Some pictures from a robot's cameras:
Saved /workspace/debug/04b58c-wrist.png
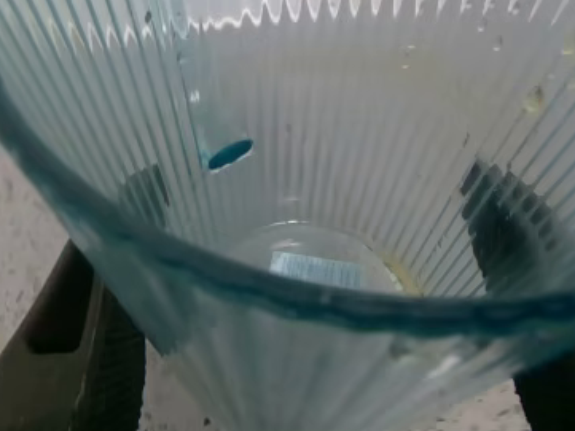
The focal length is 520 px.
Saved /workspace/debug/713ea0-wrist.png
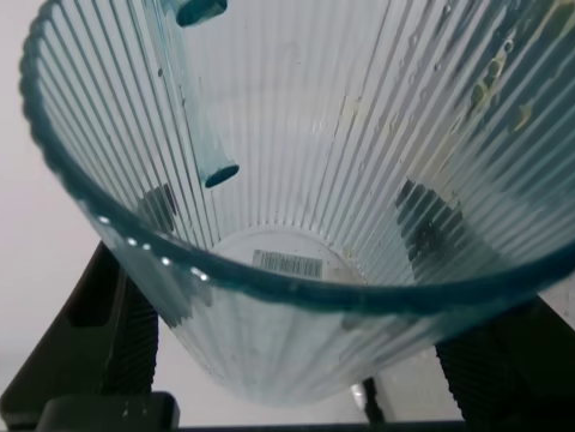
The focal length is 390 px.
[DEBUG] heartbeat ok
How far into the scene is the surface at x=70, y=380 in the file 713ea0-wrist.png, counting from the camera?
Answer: 6.4 centimeters.
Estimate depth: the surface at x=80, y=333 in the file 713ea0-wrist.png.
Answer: 7.1 centimeters.
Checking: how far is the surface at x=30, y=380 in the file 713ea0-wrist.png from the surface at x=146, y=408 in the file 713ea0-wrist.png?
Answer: 2.3 centimeters.
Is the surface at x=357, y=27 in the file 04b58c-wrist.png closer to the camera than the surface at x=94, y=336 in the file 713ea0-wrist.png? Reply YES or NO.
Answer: NO.
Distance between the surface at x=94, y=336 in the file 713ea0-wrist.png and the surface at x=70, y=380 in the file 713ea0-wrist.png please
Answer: 0.9 centimeters.
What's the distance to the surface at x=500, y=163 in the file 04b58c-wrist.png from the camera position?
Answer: 11.6 centimeters.
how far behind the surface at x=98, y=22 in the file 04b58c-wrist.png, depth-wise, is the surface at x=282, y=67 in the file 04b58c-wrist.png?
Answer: 4.0 centimeters.
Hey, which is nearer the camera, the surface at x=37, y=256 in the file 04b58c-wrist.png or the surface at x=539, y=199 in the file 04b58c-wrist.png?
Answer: The surface at x=539, y=199 in the file 04b58c-wrist.png.
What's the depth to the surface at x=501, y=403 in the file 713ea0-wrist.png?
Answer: 7.6 centimeters.
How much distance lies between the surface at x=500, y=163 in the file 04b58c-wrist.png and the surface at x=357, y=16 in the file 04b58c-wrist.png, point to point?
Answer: 4.8 centimeters.
